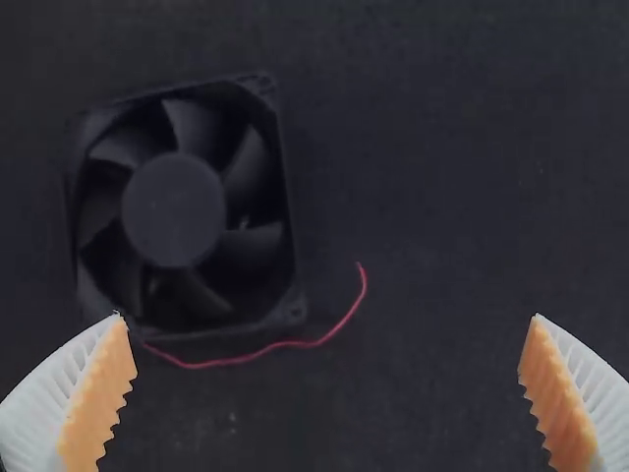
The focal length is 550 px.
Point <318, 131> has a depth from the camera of 22.6 centimetres.
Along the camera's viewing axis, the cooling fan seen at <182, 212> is 20.0 centimetres out.
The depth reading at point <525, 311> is 22.9 centimetres.
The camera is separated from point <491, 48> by 22.6 centimetres.
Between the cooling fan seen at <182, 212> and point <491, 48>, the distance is 15.7 centimetres.
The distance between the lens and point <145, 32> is 22.4 centimetres.
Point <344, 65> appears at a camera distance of 22.6 centimetres.
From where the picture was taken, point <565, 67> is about 22.6 centimetres away.
